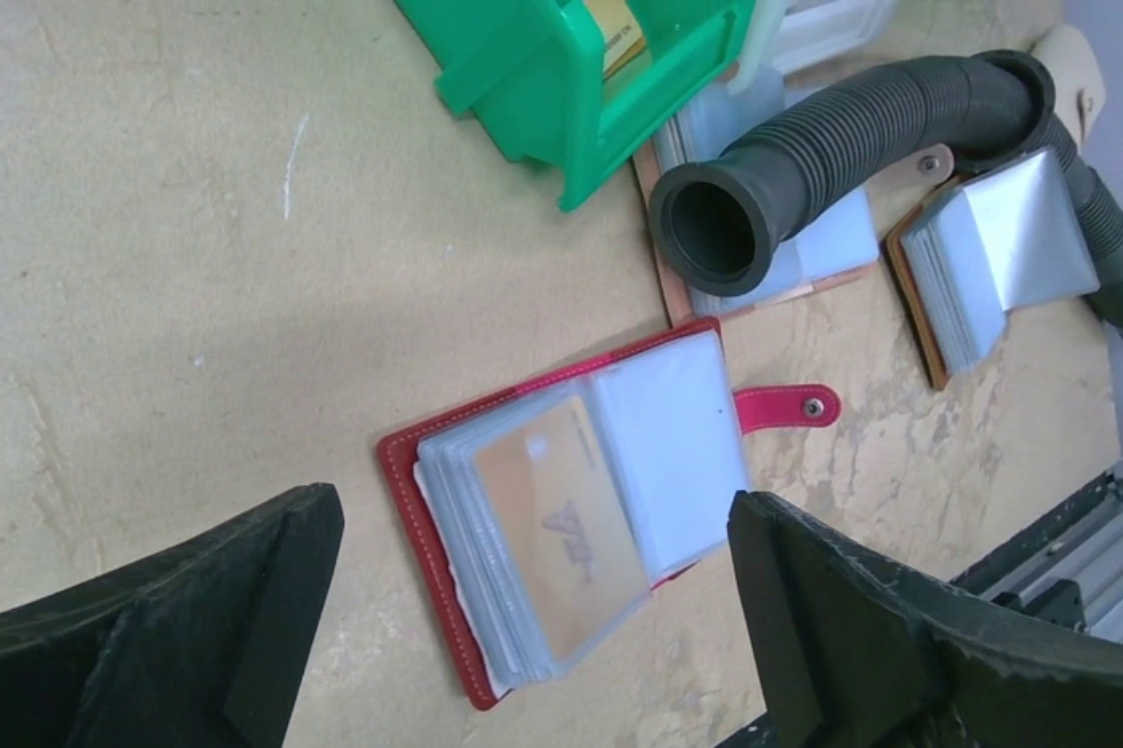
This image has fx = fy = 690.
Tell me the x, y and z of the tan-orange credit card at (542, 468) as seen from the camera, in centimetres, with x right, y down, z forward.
(-0.9, 2.9, 25.1)

